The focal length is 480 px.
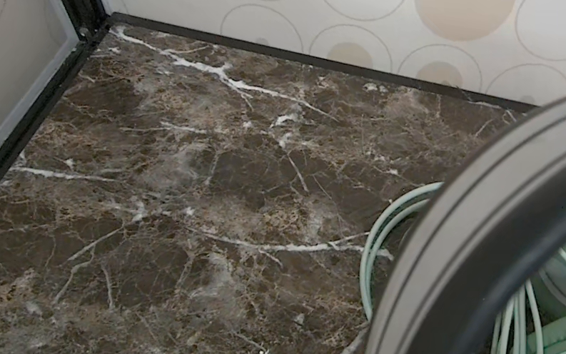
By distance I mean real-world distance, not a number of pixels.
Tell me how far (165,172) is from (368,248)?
0.21m

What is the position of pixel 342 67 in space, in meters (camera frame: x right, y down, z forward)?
(0.074, -0.121, 0.555)

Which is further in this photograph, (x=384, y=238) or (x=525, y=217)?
(x=384, y=238)

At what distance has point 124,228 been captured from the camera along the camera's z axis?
45.7 centimetres

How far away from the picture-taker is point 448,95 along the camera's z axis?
0.53 meters

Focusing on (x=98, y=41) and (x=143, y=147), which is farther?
(x=98, y=41)

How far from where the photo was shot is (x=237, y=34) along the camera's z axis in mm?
599

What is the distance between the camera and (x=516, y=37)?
48.6 centimetres

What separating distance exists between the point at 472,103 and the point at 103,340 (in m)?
0.42

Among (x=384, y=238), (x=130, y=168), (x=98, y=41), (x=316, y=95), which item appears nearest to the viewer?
(x=384, y=238)

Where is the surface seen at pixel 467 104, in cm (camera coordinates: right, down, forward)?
(21.4, -7.8, 51.8)

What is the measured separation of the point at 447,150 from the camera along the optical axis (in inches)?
19.15

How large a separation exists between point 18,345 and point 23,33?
1.031 feet

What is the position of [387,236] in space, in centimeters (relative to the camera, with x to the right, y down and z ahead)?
(9.8, 5.0, 43.3)

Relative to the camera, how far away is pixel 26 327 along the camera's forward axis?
41.7 centimetres

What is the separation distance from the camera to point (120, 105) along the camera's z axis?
0.53m

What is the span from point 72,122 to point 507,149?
1.666ft

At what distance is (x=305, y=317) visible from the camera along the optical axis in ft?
1.34

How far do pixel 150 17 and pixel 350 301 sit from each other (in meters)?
0.41

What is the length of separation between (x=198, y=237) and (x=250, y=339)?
0.10 meters

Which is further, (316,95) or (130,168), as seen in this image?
(316,95)

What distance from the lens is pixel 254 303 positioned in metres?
0.41

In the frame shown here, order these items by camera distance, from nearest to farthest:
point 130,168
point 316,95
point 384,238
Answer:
point 384,238 < point 130,168 < point 316,95
